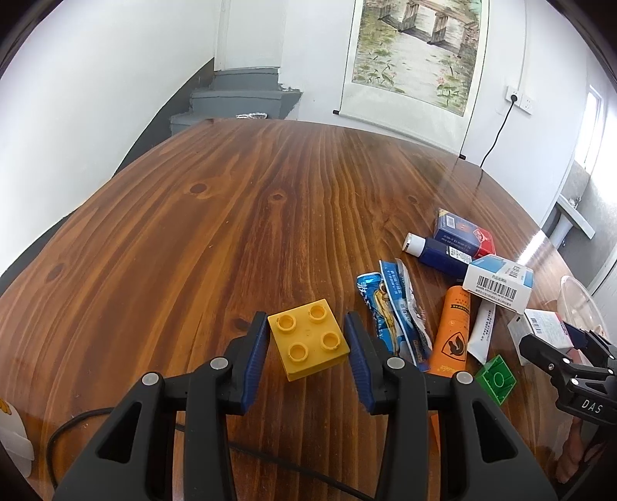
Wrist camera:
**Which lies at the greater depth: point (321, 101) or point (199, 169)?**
Point (321, 101).

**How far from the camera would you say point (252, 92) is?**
122.0 centimetres.

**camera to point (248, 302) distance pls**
17.2 centimetres.

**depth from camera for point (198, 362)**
13.3 centimetres.

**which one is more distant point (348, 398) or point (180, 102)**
Point (180, 102).

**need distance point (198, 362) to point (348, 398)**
9.9 centimetres.

